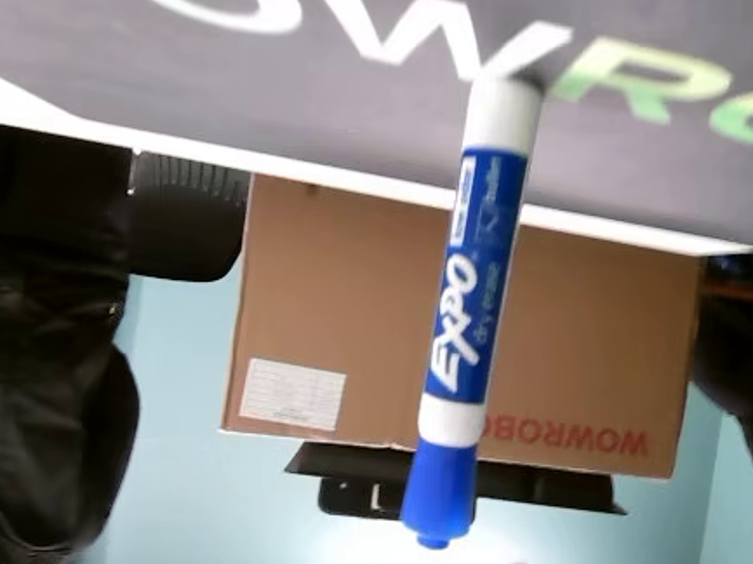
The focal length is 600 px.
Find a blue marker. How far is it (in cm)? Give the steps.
Pixel: (503, 107)
Edges: (437, 308), (500, 318)
Apparent size = sqrt((500 - 437)**2 + (318 - 308)**2) = 64 px
Actual size ~ 1.6 cm
Depth = focal length * actual size / apparent size = 600 * 1.6 / 64 = 15.0 cm
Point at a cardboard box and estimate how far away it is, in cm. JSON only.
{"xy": [341, 267], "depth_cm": 50.9}
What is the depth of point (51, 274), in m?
1.13
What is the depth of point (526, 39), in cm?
12.1
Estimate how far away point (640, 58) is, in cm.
12.1
